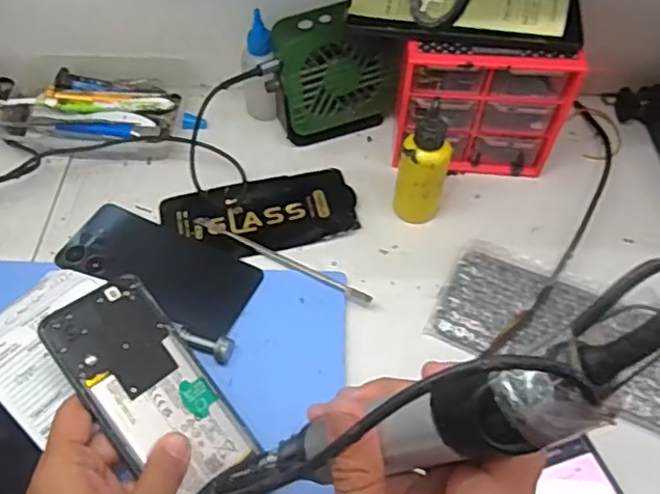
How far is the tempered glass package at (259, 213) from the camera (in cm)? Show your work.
Edge pixels: (163, 226), (356, 195)
Real size ~ 16.5 cm
Apparent size = sqrt((356 - 163)**2 + (226 - 195)**2) = 195 px
Focal length ~ 630 px
Depth = focal length * real size / apparent size = 630 * 16.5 / 195 = 53.3 cm
